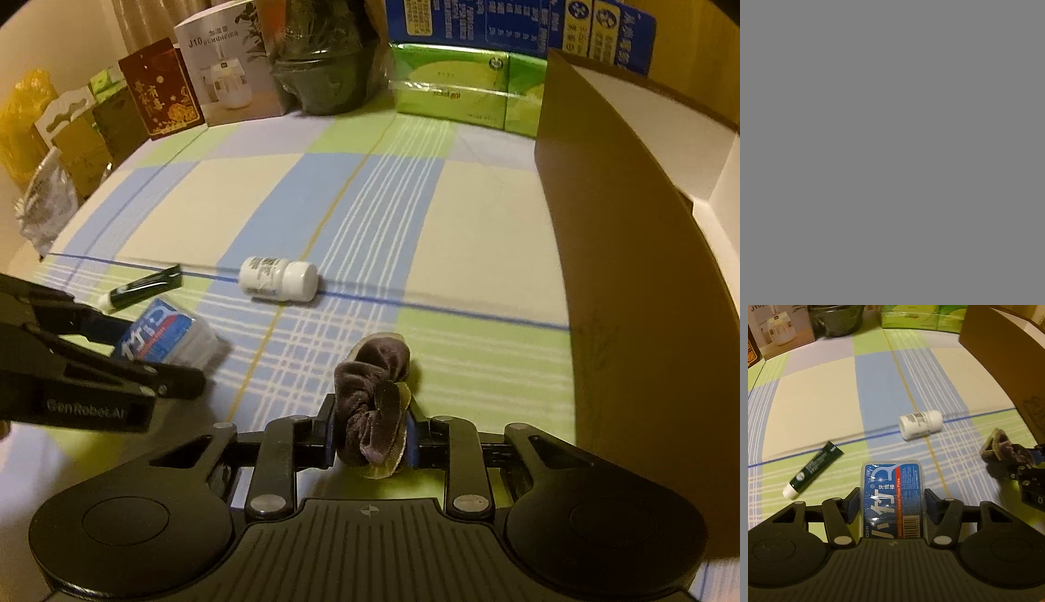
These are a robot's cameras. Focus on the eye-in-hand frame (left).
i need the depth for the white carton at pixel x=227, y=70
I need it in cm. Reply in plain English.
34.6 cm.

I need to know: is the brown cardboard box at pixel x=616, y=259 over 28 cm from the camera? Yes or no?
No.

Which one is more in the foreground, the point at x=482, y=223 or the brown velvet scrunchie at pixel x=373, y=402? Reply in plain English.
Looks like the brown velvet scrunchie at pixel x=373, y=402.

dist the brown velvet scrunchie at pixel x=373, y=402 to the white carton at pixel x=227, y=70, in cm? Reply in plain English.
Estimated: 46.8 cm.

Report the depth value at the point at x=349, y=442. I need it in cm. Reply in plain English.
Close to 11.8 cm.

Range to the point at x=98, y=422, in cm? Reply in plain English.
That's 9.7 cm.

